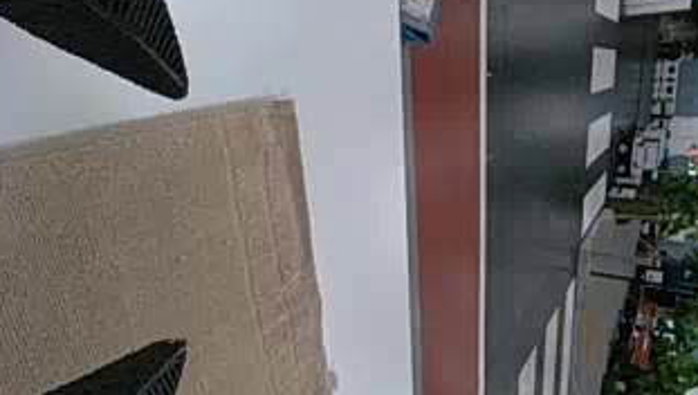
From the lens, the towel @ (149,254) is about 0.31 m away.
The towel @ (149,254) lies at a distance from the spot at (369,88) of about 0.27 m.
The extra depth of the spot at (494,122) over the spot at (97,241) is 2.88 m.
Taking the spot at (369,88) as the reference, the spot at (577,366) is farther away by 6.24 m.
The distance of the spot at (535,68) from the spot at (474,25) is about 1.33 m.
